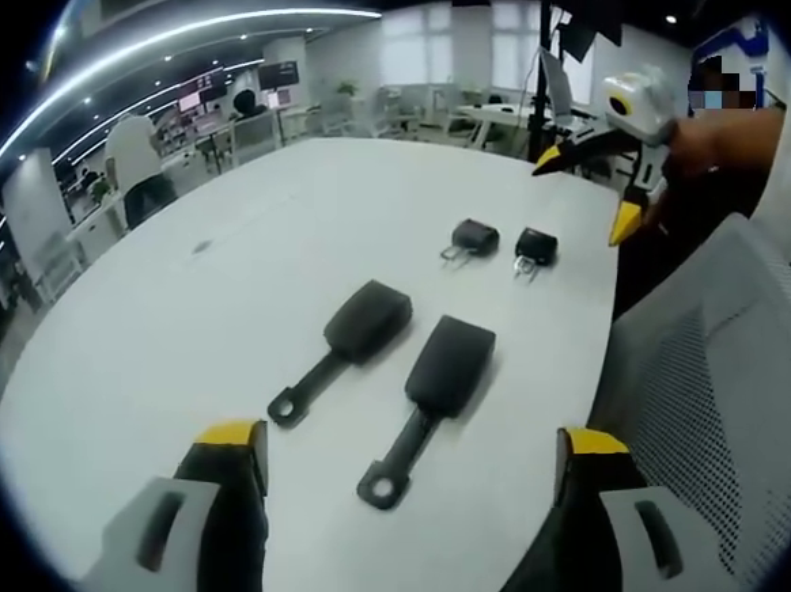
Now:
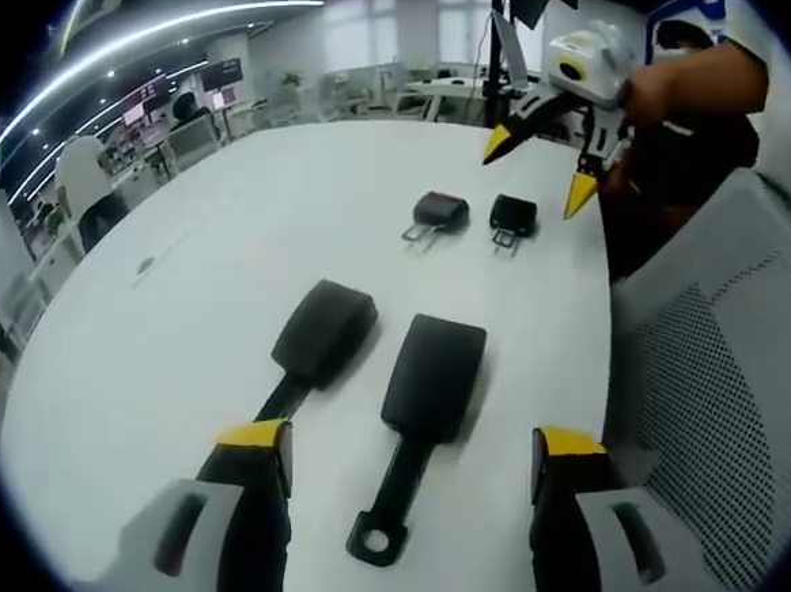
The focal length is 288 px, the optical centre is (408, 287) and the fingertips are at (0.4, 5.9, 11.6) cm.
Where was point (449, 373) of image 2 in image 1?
[462, 364]
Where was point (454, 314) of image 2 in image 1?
[473, 319]
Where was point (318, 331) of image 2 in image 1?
[363, 319]
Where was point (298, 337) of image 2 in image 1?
[346, 322]
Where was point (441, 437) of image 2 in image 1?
[448, 412]
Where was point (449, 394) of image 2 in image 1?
[460, 380]
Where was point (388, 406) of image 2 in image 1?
[410, 383]
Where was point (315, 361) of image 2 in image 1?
[358, 343]
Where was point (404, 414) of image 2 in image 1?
[422, 391]
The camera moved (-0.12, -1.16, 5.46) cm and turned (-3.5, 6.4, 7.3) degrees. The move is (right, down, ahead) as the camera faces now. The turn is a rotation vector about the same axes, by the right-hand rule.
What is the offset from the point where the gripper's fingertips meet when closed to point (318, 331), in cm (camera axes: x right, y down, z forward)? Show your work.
Match in image 1: (363, 319)
Lens distortion: too large to triangulate
Depth ~ 18.7 cm
Right of the camera ~ -6.1 cm
Down from the camera ~ 3.0 cm
Offset = (right, down, depth) - fingertips = (-6.1, 3.0, 18.7) - (0.4, 5.9, 11.6) = (-6.5, -2.9, 7.1) cm
Between the fingers? no
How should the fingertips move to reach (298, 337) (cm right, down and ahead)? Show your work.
Match in image 1: (346, 322)
Lens distortion: too large to triangulate
Depth ~ 18.3 cm
Right of the camera ~ -7.4 cm
Down from the camera ~ 3.4 cm
Offset = (right, down, depth) - fingertips = (-7.4, 3.4, 18.3) - (0.4, 5.9, 11.6) = (-7.8, -2.5, 6.7) cm
Between the fingers? no
